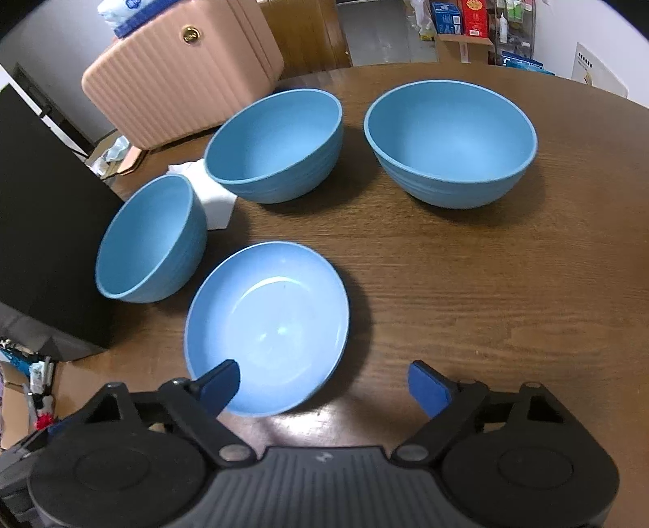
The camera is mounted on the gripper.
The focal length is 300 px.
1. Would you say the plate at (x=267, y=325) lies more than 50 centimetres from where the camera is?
nope
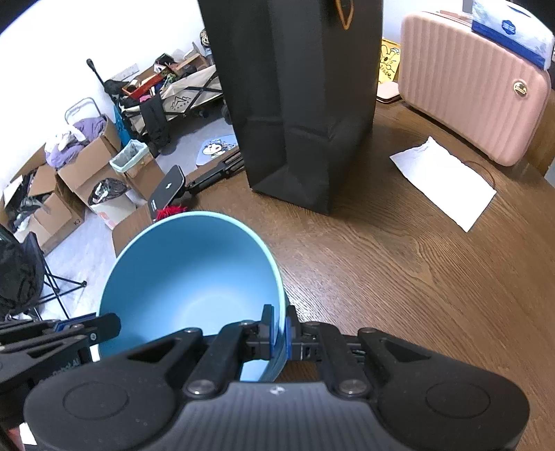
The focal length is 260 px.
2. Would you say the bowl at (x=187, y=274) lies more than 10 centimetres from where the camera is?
yep
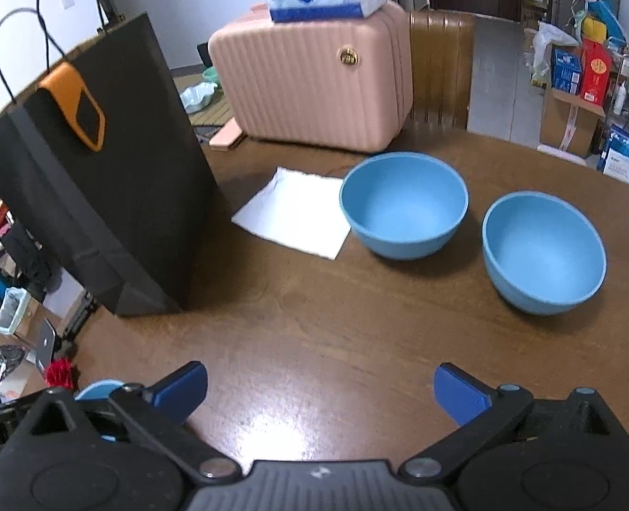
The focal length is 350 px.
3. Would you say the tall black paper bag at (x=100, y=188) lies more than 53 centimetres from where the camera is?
nope
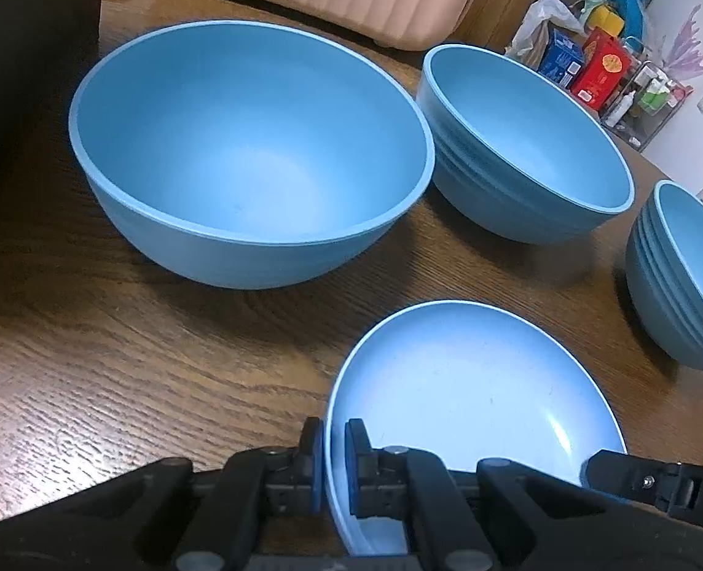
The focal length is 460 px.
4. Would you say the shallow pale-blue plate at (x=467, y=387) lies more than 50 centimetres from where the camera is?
nope
